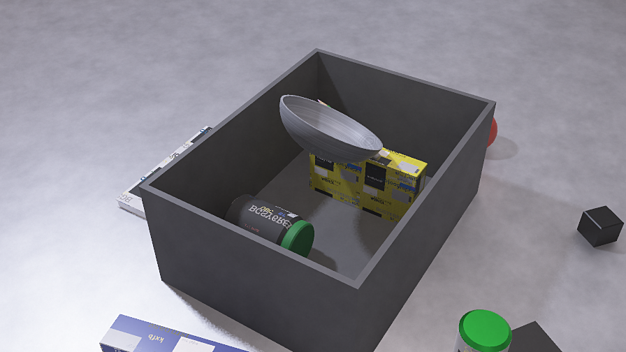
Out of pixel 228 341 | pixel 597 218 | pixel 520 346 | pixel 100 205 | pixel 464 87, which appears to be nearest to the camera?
pixel 520 346

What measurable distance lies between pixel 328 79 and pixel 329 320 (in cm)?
46.0

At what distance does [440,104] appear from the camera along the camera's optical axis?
0.94 metres

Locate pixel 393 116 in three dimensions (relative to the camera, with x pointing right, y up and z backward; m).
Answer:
(0.127, 0.093, -0.998)

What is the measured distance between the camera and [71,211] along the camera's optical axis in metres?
0.97

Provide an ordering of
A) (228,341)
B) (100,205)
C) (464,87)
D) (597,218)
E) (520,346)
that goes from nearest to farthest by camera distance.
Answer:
(520,346), (228,341), (597,218), (100,205), (464,87)

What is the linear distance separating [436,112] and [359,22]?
1.898 feet

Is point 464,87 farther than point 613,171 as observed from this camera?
Yes

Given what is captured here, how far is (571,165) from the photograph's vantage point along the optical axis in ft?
3.45

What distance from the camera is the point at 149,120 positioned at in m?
1.16

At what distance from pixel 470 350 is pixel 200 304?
36.7 centimetres

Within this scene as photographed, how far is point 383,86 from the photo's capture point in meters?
0.98

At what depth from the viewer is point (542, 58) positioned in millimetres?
1325

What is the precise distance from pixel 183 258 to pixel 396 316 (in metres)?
0.28

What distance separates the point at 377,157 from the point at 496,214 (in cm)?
21.6

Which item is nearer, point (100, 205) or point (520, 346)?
point (520, 346)

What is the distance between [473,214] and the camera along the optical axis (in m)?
0.96

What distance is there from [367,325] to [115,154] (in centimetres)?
58.3

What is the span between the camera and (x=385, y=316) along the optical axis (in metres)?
0.77

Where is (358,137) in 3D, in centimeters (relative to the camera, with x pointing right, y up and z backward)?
(6.6, 5.6, -90.9)

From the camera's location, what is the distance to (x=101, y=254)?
2.970 ft

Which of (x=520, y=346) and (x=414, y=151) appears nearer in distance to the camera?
(x=520, y=346)

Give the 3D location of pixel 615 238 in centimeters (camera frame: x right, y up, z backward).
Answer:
(43.5, -9.0, -91.0)
